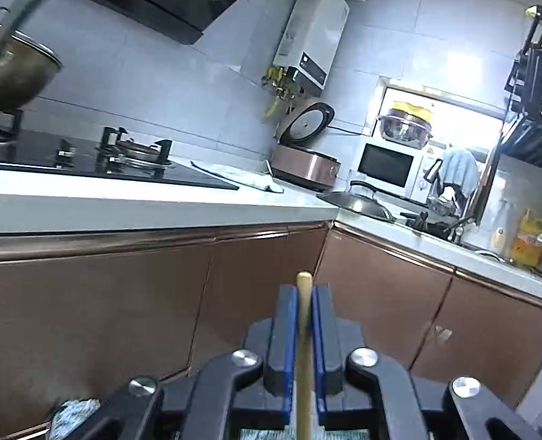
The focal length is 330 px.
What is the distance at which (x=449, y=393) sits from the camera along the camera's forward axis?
6.1 centimetres

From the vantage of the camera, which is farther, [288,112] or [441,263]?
[288,112]

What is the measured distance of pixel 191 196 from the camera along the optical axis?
0.541m

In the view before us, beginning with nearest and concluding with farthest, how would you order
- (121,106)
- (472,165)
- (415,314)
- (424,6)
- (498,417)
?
(498,417) < (121,106) < (415,314) < (472,165) < (424,6)

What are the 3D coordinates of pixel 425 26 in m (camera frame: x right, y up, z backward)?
(0.824, 1.060, -1.438)

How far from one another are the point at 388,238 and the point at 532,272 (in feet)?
1.961

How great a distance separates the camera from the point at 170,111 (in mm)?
1078

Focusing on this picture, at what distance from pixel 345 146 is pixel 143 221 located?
140.7 centimetres

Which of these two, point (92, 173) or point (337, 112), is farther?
point (337, 112)

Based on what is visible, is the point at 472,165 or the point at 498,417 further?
the point at 472,165

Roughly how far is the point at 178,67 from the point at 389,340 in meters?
1.185

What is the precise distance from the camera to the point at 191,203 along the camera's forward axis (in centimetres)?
50.9

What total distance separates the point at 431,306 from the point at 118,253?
0.932 meters

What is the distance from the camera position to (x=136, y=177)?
519 mm

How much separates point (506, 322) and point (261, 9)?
1531mm

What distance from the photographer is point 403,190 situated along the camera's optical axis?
147.9 cm

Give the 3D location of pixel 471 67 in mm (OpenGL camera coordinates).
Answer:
(1019, 790, -1343)

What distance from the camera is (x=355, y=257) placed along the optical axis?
109.3 cm

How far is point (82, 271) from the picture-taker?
382mm

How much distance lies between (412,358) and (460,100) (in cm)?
125.8

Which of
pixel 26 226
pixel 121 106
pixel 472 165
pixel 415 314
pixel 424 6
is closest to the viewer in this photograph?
pixel 26 226

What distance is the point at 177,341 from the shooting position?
0.612 meters

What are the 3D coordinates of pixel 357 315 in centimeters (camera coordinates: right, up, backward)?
(29.4, -33.4, -109.1)
